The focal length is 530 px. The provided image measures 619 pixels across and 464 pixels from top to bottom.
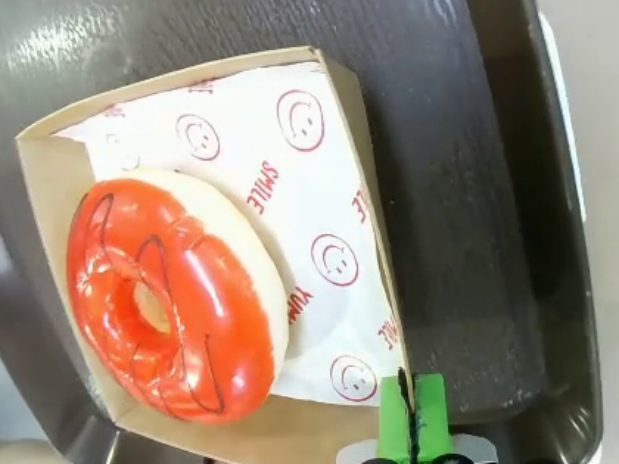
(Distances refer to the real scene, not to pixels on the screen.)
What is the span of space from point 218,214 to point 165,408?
0.233 ft

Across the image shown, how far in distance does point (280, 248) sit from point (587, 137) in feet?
0.976

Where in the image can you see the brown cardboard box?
(372, 214)

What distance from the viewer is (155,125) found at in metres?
0.170

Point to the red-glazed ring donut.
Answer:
[177,302]

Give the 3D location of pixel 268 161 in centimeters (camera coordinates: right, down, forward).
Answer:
(-1.2, -2.1, 15.8)

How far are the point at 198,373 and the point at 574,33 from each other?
1.116 feet

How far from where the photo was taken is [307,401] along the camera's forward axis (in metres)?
0.189

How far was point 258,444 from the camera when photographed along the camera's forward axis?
0.605ft

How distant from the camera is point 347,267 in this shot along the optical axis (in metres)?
0.160

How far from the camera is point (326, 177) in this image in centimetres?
15.3

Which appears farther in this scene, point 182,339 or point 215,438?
point 215,438

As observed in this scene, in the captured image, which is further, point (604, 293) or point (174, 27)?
point (604, 293)

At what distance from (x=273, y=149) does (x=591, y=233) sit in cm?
32.3

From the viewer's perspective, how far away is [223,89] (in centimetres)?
15.6

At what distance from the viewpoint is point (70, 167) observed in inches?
7.52

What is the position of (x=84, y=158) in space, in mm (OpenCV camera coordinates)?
(-86, -29, 192)

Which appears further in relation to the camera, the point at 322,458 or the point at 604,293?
the point at 604,293

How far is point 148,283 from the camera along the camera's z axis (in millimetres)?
158
